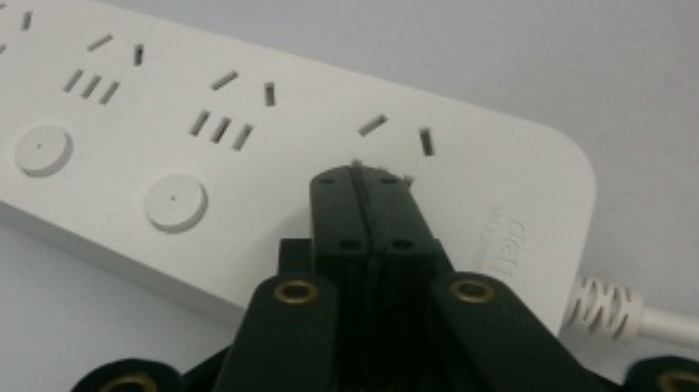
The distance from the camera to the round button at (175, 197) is 0.12 m.
